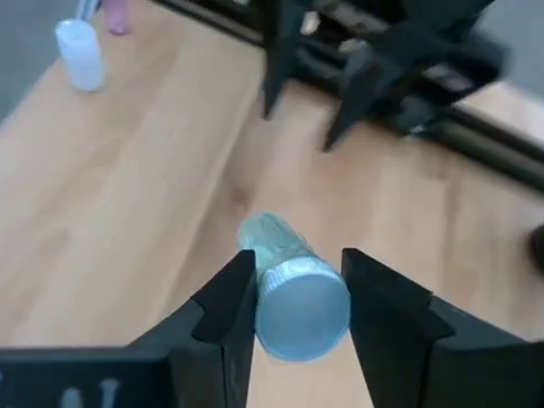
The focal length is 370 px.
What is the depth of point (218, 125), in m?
0.385
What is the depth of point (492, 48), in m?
0.197
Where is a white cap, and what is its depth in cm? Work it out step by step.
Position in the image: (78, 45)
Edges: (62, 59), (100, 50)
Apparent size = √((100 − 62)² + (59 − 50)²) = 39 px
Physical size ≈ 3.3 cm
Depth = focal length × physical size ÷ apparent size = 370 × 3.3 ÷ 39 = 31.3 cm
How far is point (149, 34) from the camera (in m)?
0.411
